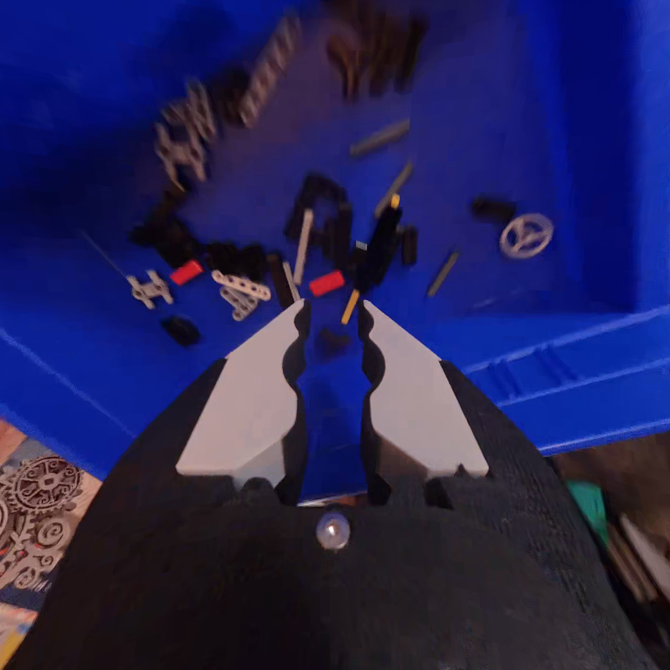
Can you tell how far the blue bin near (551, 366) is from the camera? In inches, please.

5.8 inches

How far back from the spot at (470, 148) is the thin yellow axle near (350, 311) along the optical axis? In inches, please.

2.1 inches

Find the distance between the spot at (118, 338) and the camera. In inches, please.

7.6 inches

